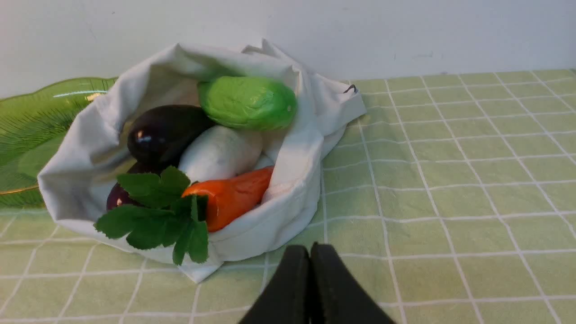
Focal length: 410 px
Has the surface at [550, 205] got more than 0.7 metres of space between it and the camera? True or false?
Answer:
false
